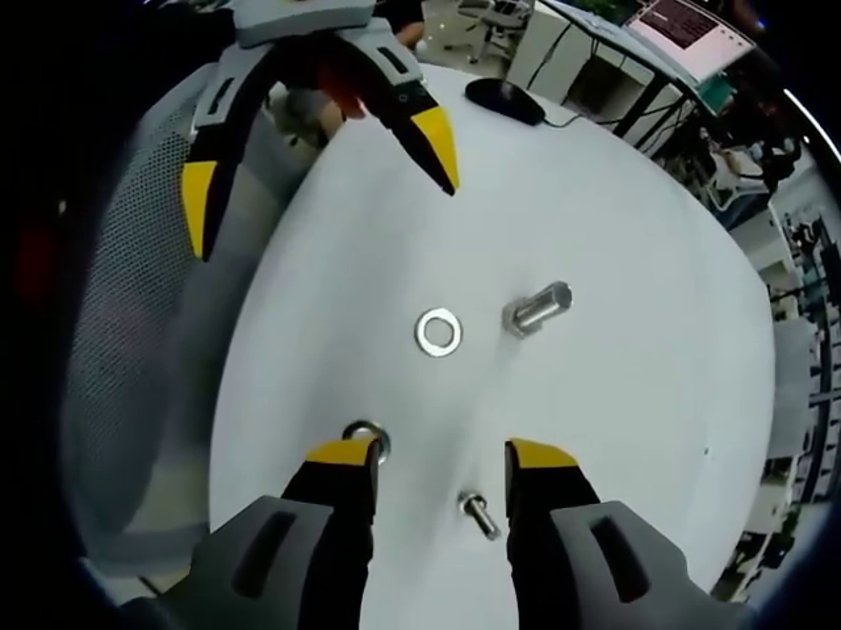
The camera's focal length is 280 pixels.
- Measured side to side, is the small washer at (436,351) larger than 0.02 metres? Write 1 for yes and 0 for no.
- 1
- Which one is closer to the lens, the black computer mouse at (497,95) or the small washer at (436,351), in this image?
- The small washer.
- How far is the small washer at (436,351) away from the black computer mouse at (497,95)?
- Around 32.6 centimetres.
